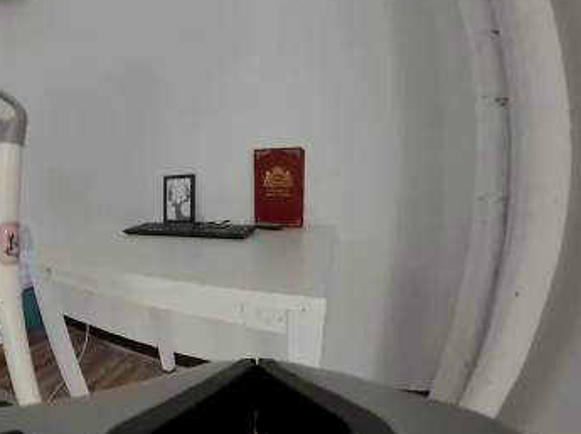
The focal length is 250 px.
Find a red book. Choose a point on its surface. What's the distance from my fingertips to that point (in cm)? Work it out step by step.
Where the fingertips would meet: pixel (246, 357), depth ≈ 10.7 cm
Red book: pixel (278, 184), depth ≈ 85.4 cm
Forward = object depth − fingertip depth = 85.4 − 10.7 = 74.7 cm
Right of the fingertips ≈ 6.1 cm
Down from the fingertips ≈ -23.7 cm
Total distance = √(forward² + right² + down²) = √(74.7² + 6.1² + (-23.7)²) = 78.6 cm
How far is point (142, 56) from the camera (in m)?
0.947
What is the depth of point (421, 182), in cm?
75.0
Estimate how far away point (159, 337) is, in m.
1.141
